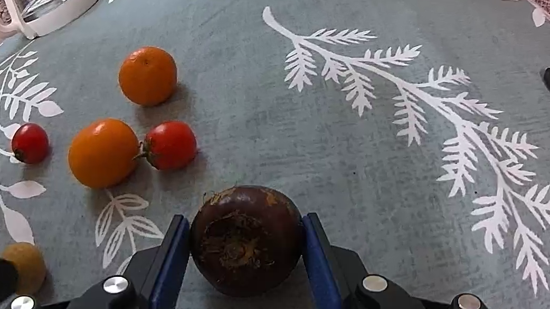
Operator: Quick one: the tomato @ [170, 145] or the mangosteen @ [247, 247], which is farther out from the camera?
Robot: The tomato is deeper.
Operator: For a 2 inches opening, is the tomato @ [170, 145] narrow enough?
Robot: Yes
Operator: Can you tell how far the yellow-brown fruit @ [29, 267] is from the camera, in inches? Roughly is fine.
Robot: 5 inches from the camera.
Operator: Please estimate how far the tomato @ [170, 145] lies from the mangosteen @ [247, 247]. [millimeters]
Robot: About 75 millimeters apart.
